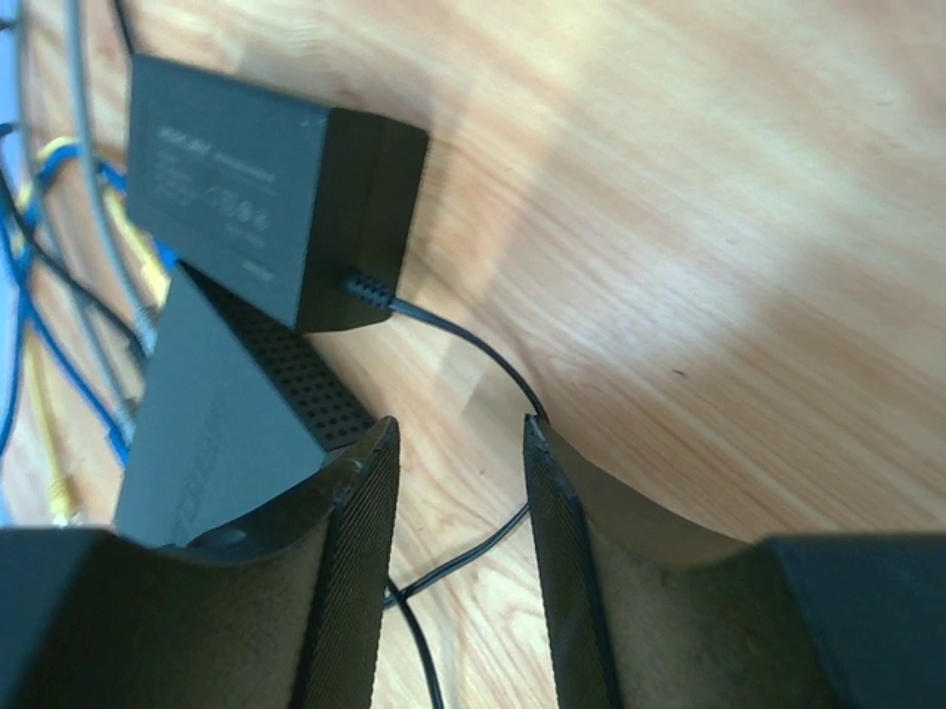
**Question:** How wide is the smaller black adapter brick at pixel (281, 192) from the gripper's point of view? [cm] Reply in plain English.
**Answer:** About 5.6 centimetres, judging by the image.

